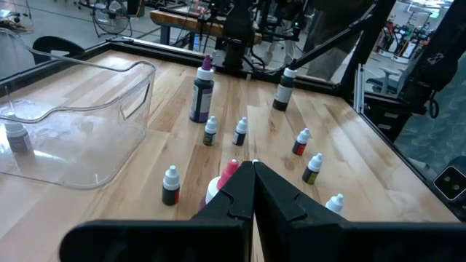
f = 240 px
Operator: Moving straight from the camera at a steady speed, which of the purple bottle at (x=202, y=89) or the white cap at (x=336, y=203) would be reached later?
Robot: the purple bottle
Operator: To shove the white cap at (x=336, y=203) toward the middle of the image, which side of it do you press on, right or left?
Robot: right
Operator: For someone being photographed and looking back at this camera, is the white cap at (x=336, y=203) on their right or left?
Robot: left
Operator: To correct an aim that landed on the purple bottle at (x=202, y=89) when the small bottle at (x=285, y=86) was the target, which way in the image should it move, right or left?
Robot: right
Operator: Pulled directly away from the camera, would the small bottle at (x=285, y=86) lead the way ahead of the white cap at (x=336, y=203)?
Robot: yes
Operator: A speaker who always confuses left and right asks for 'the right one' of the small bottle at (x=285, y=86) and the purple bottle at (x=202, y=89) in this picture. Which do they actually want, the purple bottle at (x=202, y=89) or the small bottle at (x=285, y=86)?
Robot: the purple bottle
